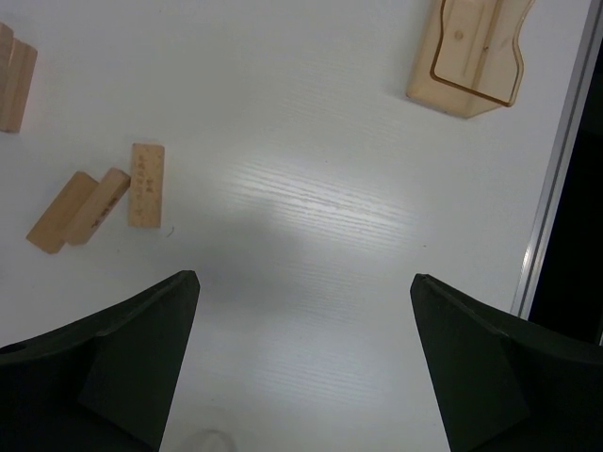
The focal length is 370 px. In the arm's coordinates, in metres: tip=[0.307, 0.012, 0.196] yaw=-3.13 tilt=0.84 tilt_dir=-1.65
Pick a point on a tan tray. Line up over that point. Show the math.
Tan tray: at (471, 56)
Where the gripper would land: (279, 248)
Error right in the picture ≈ 0.193 m
Error up in the picture ≈ 0.192 m
Picture right, in the arm's axes = (cos(yaw), sin(yaw)) = (cos(-3.13), sin(-3.13)) = (-1.000, -0.012)
Picture up, in the arm's axes = (-sin(yaw), cos(yaw)) = (0.012, -1.000)
Move = error right · picture right + error up · picture up = 0.193 · (-1.000, -0.012) + 0.192 · (0.012, -1.000) = (-0.191, -0.194) m
Target = tip + move = (0.307, 0.012) + (-0.191, -0.194) = (0.116, -0.182) m
Length of the move = √((-0.191)² + (-0.194)²) = 0.272 m
Lined up before moving (within 0.02 m)? 0.272 ≥ 0.02, so no
